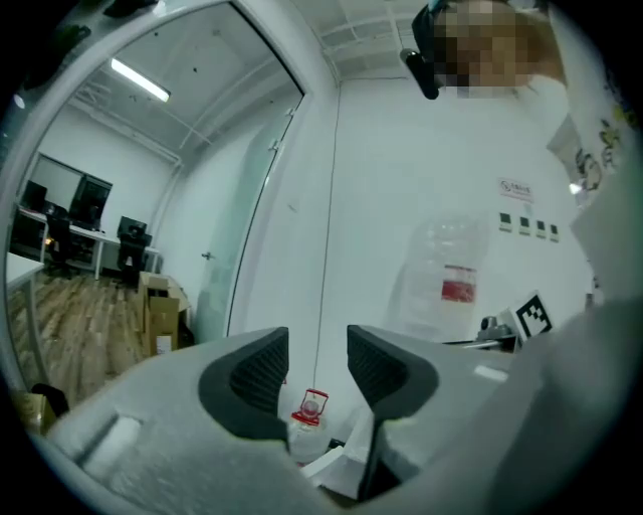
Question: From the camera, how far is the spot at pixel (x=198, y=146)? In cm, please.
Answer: Roughly 227 cm.

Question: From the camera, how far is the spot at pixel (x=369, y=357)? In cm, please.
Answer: Roughly 8 cm.

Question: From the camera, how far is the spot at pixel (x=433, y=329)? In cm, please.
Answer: Roughly 36 cm.

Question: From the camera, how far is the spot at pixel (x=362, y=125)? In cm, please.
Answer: Roughly 88 cm.

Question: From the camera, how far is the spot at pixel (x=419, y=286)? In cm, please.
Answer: Roughly 40 cm.

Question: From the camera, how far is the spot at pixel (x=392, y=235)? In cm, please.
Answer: Roughly 67 cm.

